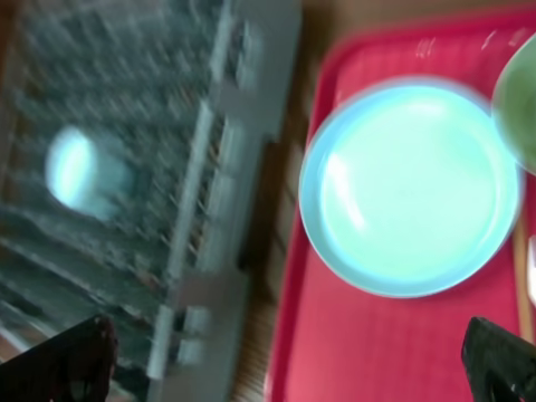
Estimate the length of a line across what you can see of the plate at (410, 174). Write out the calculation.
Real size ≈ 19.0 cm
Opposite edges: (360, 95), (454, 285)
Apparent size = sqrt((454 - 360)^2 + (285 - 95)^2) = 212 px
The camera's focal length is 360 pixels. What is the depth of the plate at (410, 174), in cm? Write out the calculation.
Distance = focal length * real size / apparent size = 360 * 19.0 / 212 = 32.3 cm
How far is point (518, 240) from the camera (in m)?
0.268
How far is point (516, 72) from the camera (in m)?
0.247
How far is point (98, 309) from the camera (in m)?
0.479
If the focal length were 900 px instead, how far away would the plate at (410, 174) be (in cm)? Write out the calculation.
Distance = focal length * real size / apparent size = 900 * 19.0 / 212 = 80.7 cm
